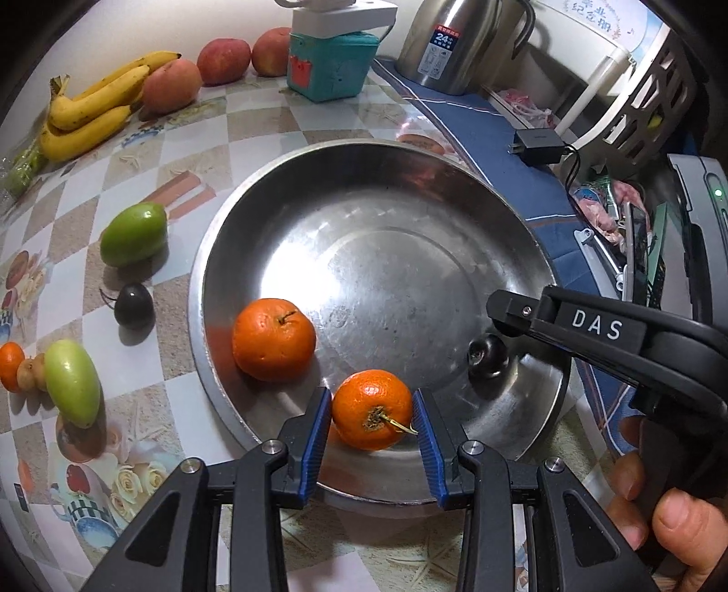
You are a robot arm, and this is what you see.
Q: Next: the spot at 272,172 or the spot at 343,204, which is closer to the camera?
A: The spot at 272,172
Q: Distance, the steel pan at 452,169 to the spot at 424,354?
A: 0.142 m
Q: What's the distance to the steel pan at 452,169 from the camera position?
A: 0.186 m
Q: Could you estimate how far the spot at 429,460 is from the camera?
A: 0.081 m
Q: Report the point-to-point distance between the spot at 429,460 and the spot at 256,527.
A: 0.057 m
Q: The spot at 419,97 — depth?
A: 0.289 m
